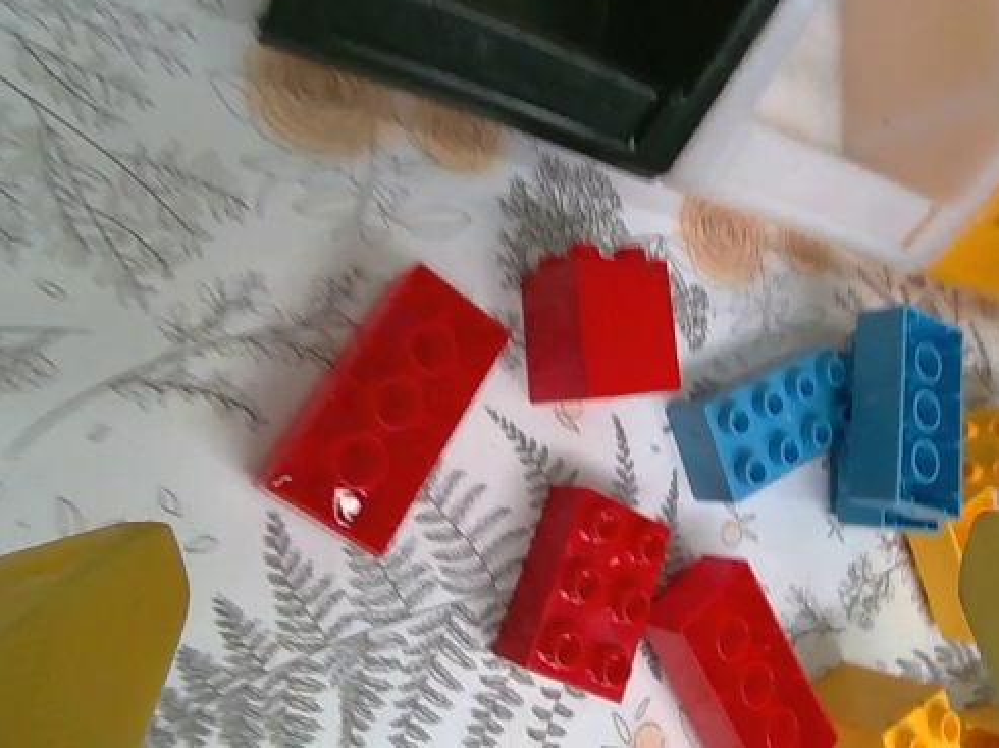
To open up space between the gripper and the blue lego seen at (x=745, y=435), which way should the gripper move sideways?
Left.
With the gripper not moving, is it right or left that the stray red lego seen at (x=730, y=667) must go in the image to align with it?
Left.
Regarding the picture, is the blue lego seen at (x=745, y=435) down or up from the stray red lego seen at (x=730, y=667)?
Up.
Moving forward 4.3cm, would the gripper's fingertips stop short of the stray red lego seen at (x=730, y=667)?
Yes.
